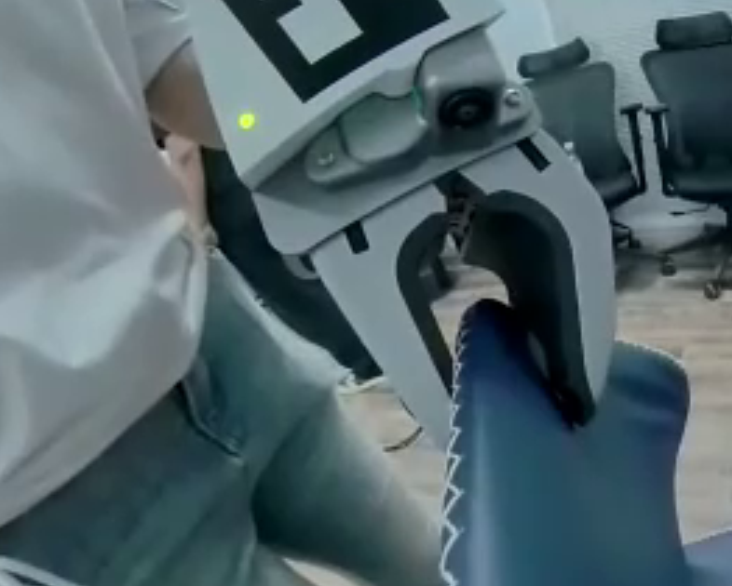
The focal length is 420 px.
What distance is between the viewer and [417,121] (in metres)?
0.150

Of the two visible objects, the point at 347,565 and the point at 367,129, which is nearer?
the point at 367,129

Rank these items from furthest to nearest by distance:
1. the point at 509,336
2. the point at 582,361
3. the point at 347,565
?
1. the point at 347,565
2. the point at 509,336
3. the point at 582,361

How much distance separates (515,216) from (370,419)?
168.2cm

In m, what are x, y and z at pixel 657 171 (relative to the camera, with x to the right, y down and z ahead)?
(1.182, -0.639, 1.652)

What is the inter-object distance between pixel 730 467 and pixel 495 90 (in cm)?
109.4

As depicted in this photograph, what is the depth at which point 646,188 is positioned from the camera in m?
1.657

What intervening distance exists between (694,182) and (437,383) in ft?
5.510

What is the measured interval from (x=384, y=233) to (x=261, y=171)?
0.045 metres

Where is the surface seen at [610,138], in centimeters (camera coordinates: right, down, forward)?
(103.8, -80.9, 185.4)

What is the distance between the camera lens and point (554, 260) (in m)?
0.154

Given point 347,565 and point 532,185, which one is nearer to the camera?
point 532,185

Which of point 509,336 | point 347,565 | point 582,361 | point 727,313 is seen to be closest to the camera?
point 582,361

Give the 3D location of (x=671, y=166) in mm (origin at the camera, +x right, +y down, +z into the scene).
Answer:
(1239, -677, 1631)

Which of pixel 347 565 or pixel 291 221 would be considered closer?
pixel 291 221

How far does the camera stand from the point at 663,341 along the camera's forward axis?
1268 millimetres

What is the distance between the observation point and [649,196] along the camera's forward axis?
177.0 centimetres

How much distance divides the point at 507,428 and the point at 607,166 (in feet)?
7.007

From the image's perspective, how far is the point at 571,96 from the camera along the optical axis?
1.952 metres

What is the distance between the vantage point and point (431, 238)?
0.163 metres

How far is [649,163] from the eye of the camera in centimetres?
165.6

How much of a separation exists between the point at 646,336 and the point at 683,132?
0.981 metres

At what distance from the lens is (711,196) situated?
1262 millimetres
